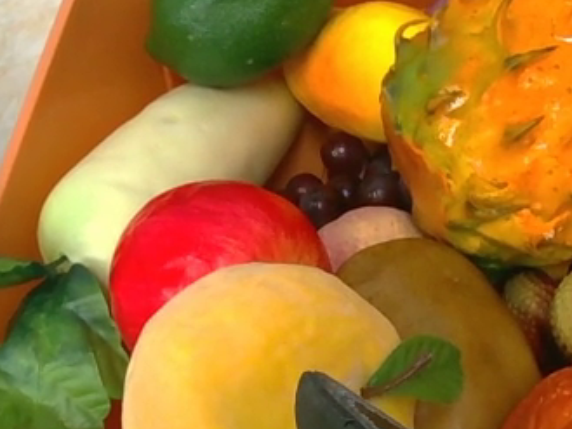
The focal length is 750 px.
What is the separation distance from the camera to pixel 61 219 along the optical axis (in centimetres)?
29.7

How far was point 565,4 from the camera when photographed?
0.790 ft

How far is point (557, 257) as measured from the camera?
0.826 ft

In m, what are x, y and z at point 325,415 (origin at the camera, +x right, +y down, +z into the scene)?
(0.006, 0.034, 0.128)

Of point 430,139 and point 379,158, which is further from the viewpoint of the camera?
point 379,158

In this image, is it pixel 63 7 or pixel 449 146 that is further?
pixel 63 7

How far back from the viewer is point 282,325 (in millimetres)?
178

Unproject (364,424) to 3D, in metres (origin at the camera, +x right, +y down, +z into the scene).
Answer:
(0.011, 0.031, 0.114)

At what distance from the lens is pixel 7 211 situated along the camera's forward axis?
11.90 inches

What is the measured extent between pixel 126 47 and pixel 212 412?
23.5 cm

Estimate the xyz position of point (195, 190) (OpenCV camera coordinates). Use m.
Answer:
(-0.033, -0.008, 0.268)

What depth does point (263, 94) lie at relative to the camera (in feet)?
1.254

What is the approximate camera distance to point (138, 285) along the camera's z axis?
0.255 m

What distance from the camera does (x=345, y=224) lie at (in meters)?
0.308

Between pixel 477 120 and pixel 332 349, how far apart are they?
0.298ft

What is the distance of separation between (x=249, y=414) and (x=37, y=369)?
0.130 metres

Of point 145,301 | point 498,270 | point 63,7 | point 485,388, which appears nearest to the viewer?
point 485,388

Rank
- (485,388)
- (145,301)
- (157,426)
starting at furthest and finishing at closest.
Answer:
(145,301), (485,388), (157,426)

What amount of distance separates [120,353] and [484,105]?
0.489 feet

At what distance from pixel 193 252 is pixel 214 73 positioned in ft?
0.423

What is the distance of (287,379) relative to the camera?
0.173 metres

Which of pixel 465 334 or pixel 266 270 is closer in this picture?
pixel 266 270

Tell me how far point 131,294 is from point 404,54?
12.1cm
